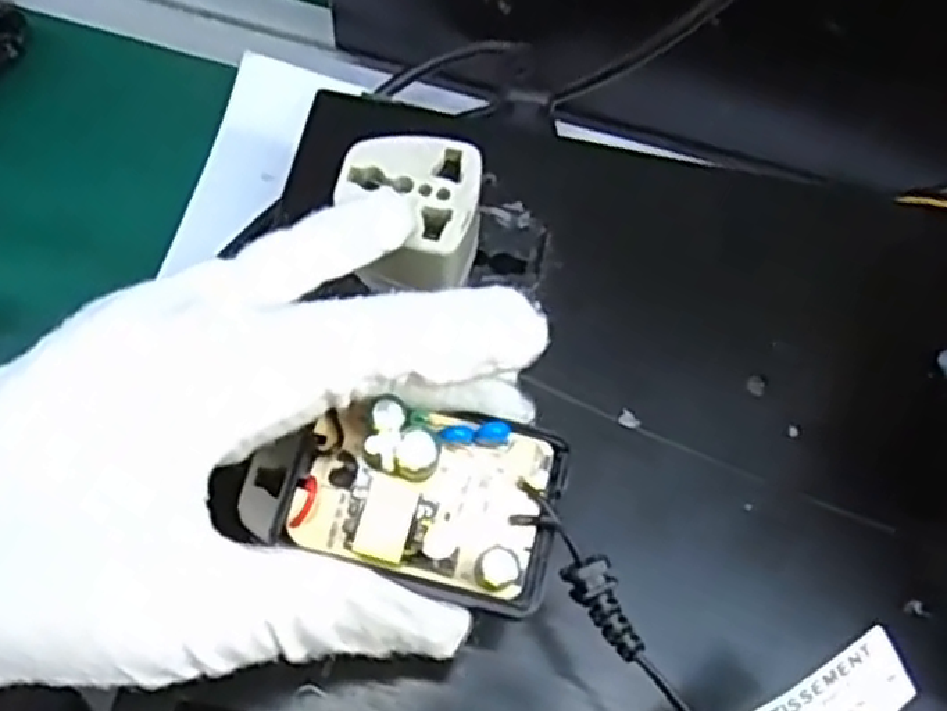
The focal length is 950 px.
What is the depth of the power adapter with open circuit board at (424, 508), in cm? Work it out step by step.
Endpoints: (251, 460), (552, 540)
True size: about 6.5 cm
Apparent size = sqrt((552 - 251)^2 + (540 - 460)^2) = 311 px
Distance = focal length * true size / apparent size = 950 * 6.5 / 311 = 19.9 cm
